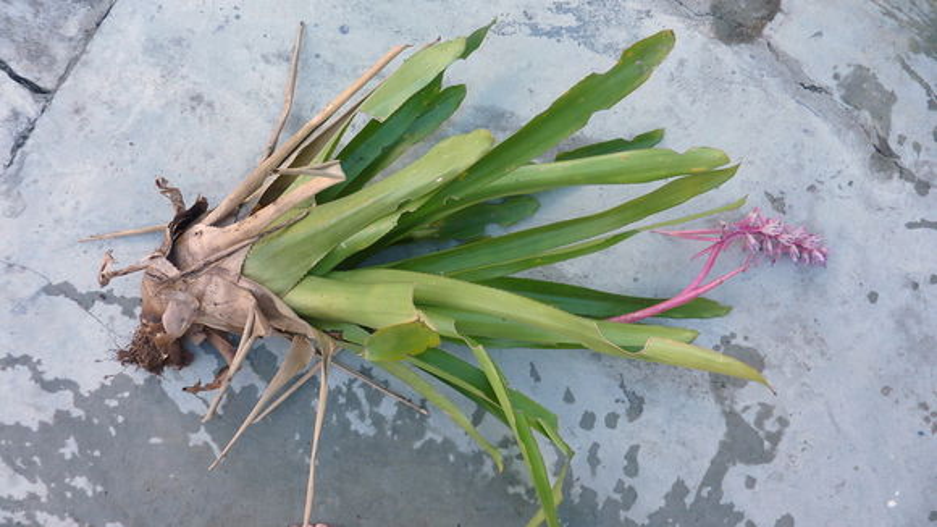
**What's the as-the-crow-flies distance from the green leaf blade seen at (614, 146) to the green leaf seen at (561, 228) in centimetres? Just the number.**
10.0

